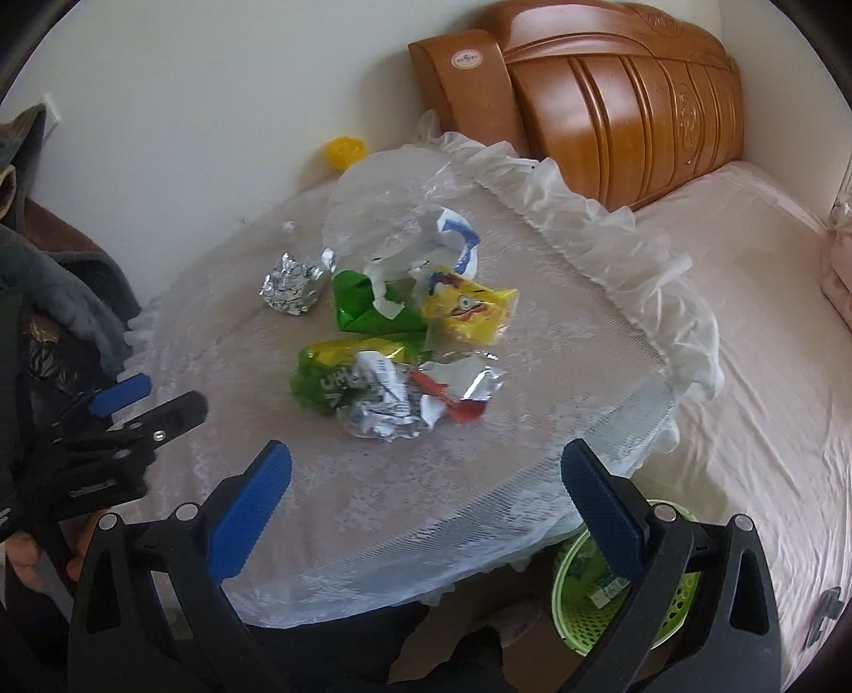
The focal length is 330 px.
Q: When passing the yellow packet at (x=474, y=314) over to the foil wrapper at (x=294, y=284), does the object travel leftward in the photo?
A. yes
B. no
A: A
Q: Is the foil wrapper lost if only the left half of the frame is kept?
A. no
B. yes
A: A
Q: Is the part of the green basket at (x=578, y=566) lost if only the left half of the frame is kept?
A. no
B. yes
A: B
Q: Would the foil wrapper need a longer hook than the yellow packet at (x=474, y=314) to pull it in to the camera?
A. yes
B. no
A: A
Q: A robot reported the foil wrapper as the less distant object compared with the yellow packet at (x=474, y=314). Was that report accurate?
A. yes
B. no
A: B
